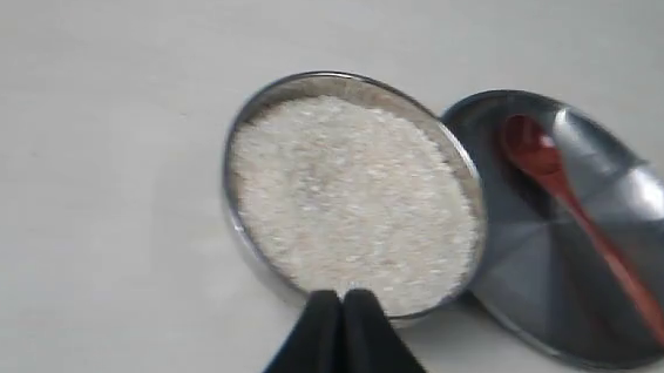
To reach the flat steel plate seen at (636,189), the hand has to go right.
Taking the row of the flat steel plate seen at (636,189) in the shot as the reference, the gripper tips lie below it.
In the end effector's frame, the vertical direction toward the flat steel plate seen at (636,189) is down.
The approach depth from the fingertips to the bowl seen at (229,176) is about 15 centimeters.
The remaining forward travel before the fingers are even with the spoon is 25 centimeters.
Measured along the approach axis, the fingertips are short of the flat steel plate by 29 centimeters.
